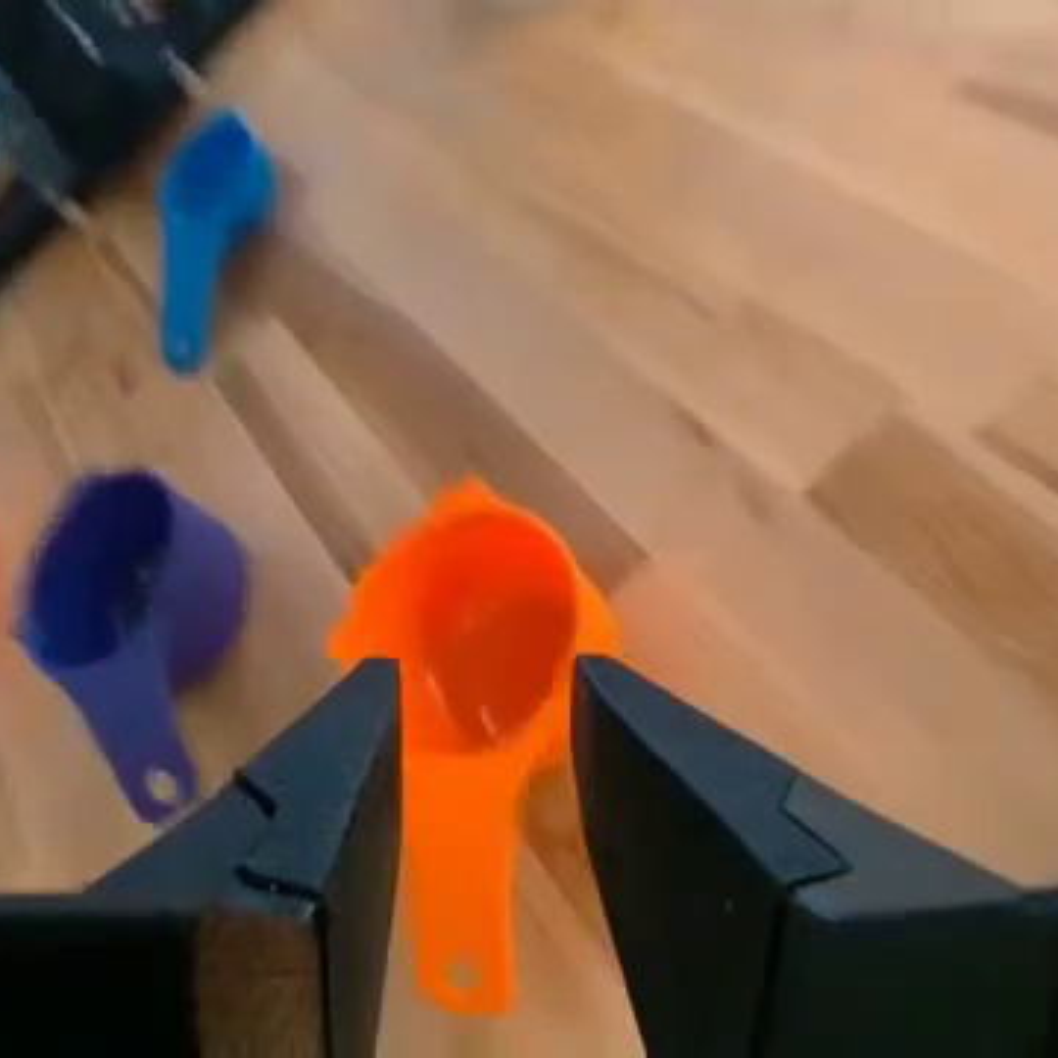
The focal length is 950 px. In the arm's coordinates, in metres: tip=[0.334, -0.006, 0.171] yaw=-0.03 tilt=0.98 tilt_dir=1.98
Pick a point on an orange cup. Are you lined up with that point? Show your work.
Orange cup: at (477, 603)
Where the gripper would land if lowered vertically: (827, 888)
Gap right in the picture: about -0.091 m
Gap up in the picture: about 0.096 m
Picture right, in the arm's axes = (cos(yaw), sin(yaw)) = (cos(-0.03), sin(-0.03)) = (1.000, -0.030)
Picture up, in the arm's axes = (-sin(yaw), cos(yaw)) = (0.030, 1.000)
Move = gap right * picture right + gap up * picture up = -0.091 * (1.000, -0.030) + 0.096 * (0.030, 1.000) = (-0.088, 0.099) m
Goal = tip + move = (0.334, -0.006) + (-0.088, 0.099) = (0.246, 0.093) m
Distance to move = sqrt((-0.088)^2 + 0.099^2) = 0.132 m
Lined up (within 0.02 m)? 0.132 >= 0.02, so no
